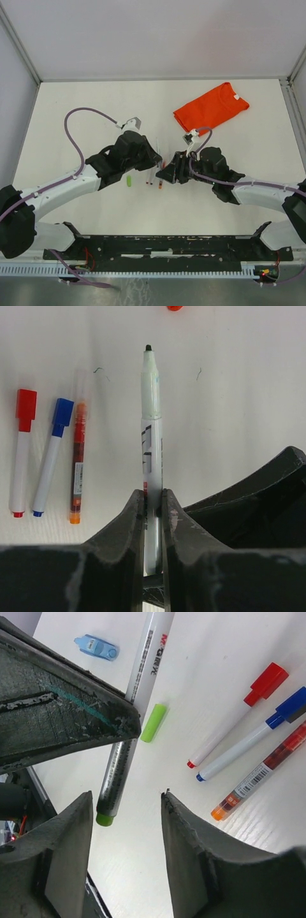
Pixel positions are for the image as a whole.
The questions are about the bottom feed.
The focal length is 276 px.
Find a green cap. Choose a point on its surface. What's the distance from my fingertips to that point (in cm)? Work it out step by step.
Where the fingertips would meet: pixel (126, 797), depth ≈ 15.0 cm
Green cap: pixel (153, 722), depth ≈ 28.5 cm
Ahead = object depth − fingertip depth = 28.5 − 15.0 = 13.5 cm
Right of the fingertips ≈ 2.7 cm
Down from the fingertips ≈ -6.2 cm
Straight-line distance = √(ahead² + right² + down²) = √(13.5² + 2.7² + (-6.2)²) = 15.1 cm
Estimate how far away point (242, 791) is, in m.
0.21
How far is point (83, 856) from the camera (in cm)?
10.8
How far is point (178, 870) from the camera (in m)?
0.09
